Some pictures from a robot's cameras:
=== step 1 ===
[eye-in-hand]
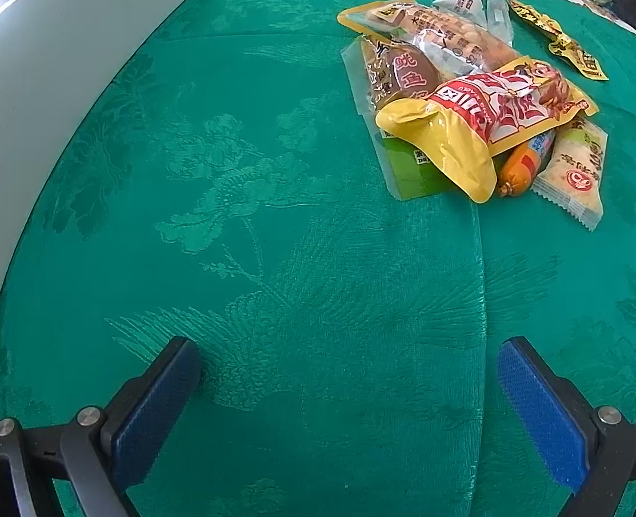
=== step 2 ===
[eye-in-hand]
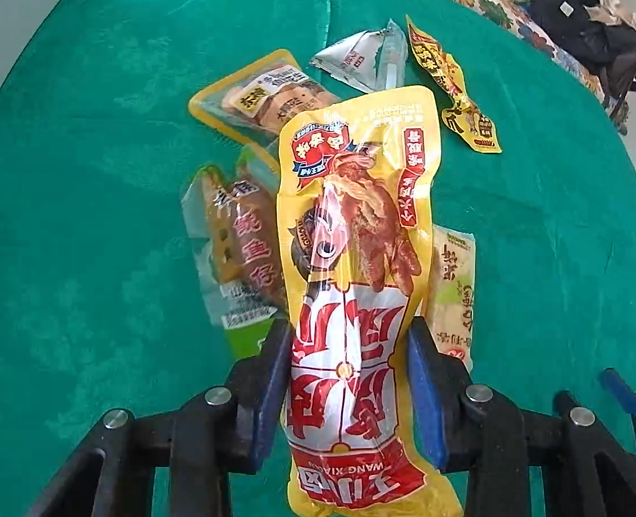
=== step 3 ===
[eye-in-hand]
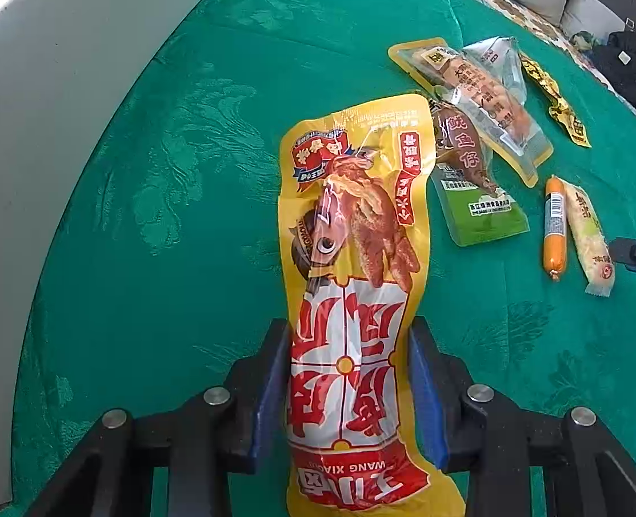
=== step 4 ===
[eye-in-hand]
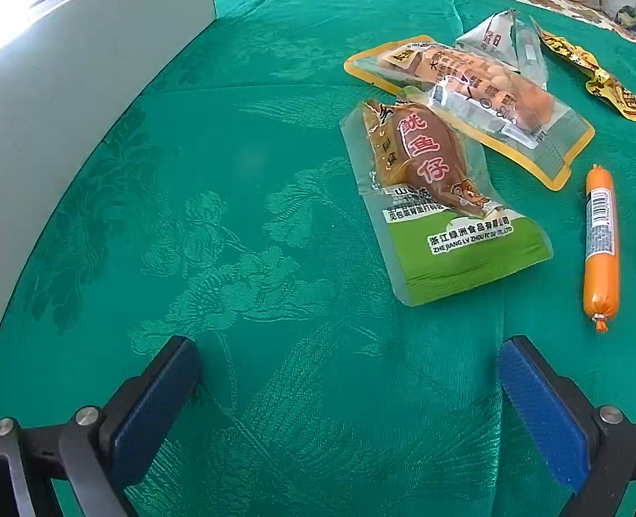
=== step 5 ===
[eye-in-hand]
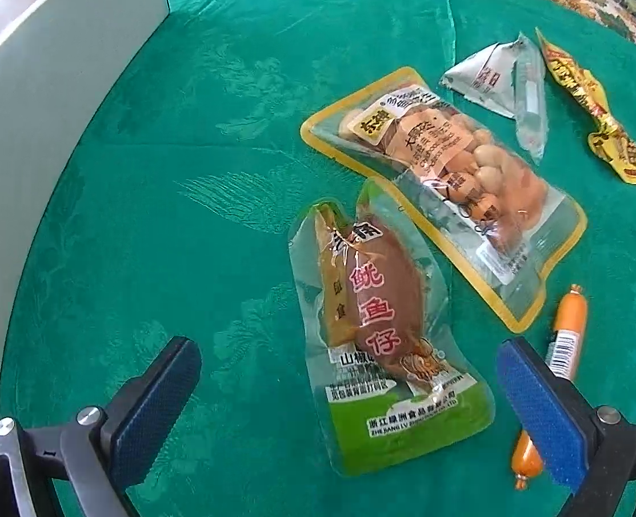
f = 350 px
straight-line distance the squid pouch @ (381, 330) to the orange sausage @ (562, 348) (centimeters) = 8.8
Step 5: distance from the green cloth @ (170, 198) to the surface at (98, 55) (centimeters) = 14.2
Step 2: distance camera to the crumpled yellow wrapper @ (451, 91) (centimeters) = 28.5
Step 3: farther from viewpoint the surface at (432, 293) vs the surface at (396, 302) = surface at (432, 293)
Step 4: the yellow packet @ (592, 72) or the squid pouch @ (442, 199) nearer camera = squid pouch
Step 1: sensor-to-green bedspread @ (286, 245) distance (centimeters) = 14.0
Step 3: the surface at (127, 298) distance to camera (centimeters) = 12.8
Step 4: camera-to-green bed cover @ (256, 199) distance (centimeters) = 15.6
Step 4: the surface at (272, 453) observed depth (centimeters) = 9.7
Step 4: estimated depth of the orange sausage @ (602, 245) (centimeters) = 11.2
